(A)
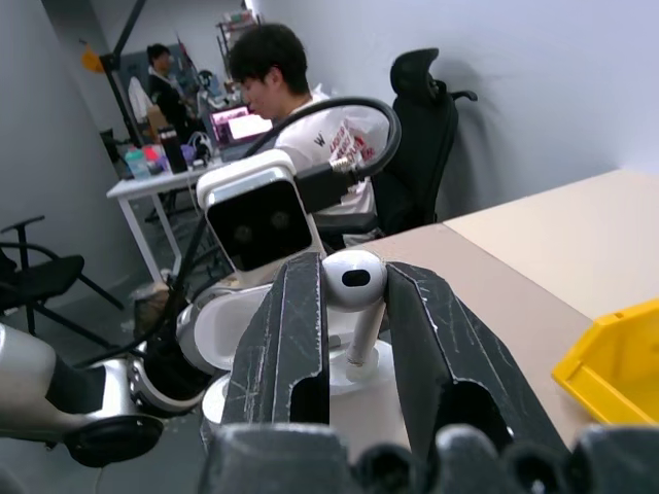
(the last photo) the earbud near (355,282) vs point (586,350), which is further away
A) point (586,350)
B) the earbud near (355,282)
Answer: A) point (586,350)
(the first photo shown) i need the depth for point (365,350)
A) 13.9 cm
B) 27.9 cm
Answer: A) 13.9 cm
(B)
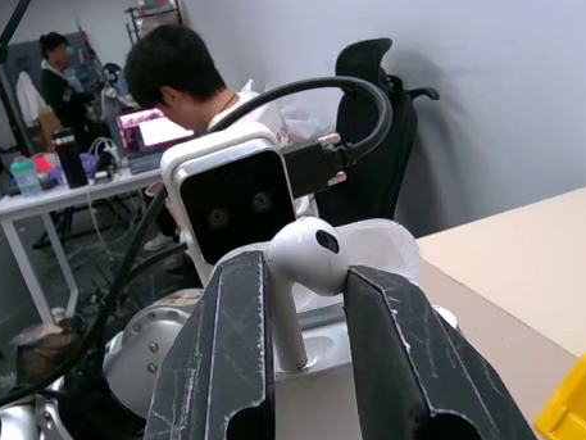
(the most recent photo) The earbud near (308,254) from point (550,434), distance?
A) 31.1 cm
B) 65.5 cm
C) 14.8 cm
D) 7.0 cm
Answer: A) 31.1 cm
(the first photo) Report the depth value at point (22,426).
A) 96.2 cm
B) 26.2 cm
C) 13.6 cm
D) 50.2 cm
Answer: B) 26.2 cm
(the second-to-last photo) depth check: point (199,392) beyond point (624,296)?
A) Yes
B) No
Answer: B) No
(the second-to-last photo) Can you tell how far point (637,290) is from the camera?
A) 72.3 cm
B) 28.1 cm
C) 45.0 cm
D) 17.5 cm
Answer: C) 45.0 cm
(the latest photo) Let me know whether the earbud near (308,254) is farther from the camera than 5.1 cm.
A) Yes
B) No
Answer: A) Yes
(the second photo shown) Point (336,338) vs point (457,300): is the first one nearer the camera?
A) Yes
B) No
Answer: A) Yes
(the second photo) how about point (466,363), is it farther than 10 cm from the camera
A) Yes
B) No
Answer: B) No
